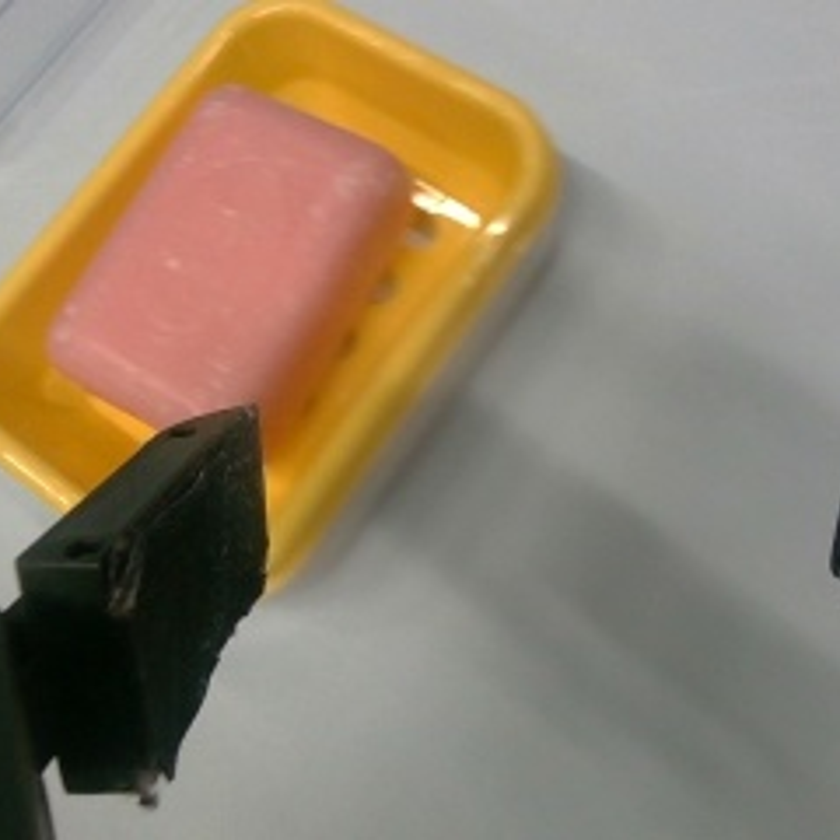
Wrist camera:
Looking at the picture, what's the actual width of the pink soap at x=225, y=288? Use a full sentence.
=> The physical width of the pink soap at x=225, y=288 comes out to 5.5 cm.
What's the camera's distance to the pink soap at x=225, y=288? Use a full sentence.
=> The pink soap at x=225, y=288 has a depth from the camera of 15.8 cm.
